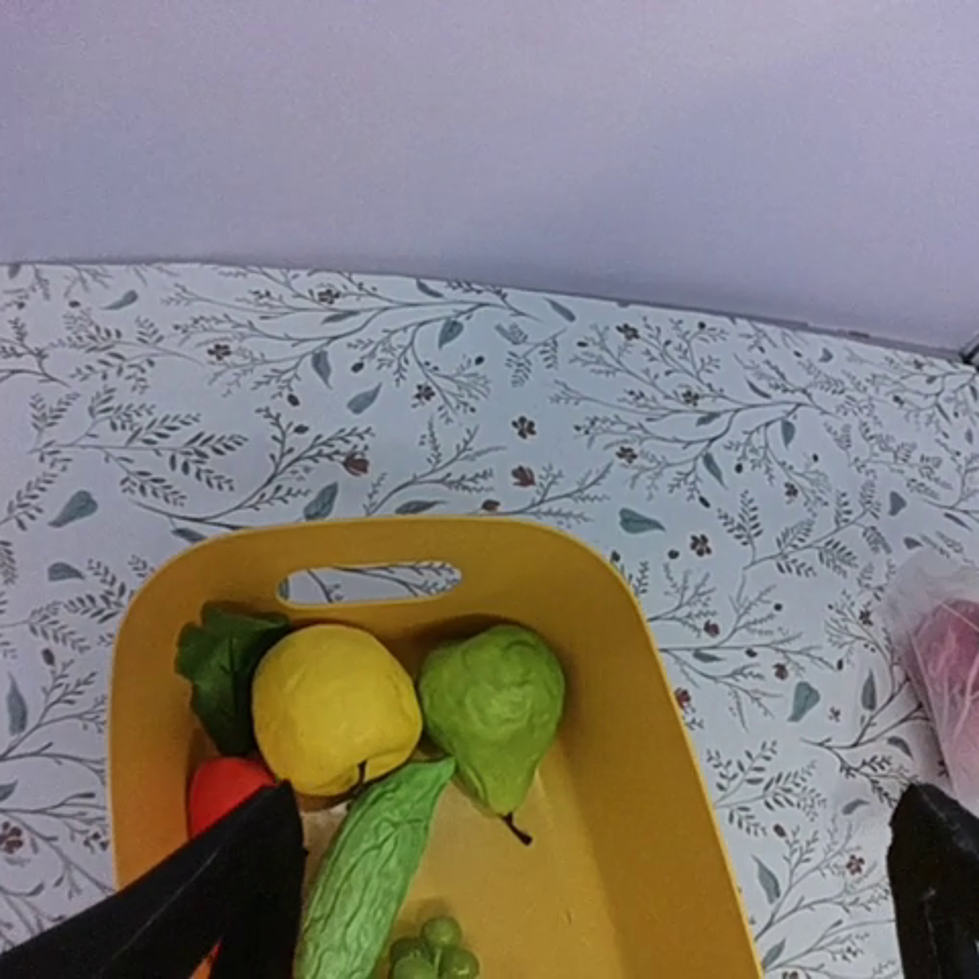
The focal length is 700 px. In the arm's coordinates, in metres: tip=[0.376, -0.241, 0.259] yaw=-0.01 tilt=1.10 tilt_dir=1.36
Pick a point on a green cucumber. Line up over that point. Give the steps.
Green cucumber: at (372, 861)
Going straight down, the gripper lands at: (411, 873)
Error right in the image ≈ -0.017 m
Error up in the image ≈ 0.003 m
Image right, in the arm's axes = (cos(yaw), sin(yaw)) = (cos(-0.01), sin(-0.01)) = (1.000, -0.010)
Image up, in the arm's axes = (-sin(yaw), cos(yaw)) = (0.010, 1.000)
Move = error right × image right + error up × image up = -0.017 × (1.000, -0.010) + 0.003 × (0.010, 1.000) = (-0.017, 0.003) m
Target = tip + move = (0.376, -0.241) + (-0.017, 0.003) = (0.359, -0.238) m
Distance to move = √((-0.017)² + 0.003²) = 0.017 m
Lined up already (within 0.02 m)? 0.017 < 0.02, so yes
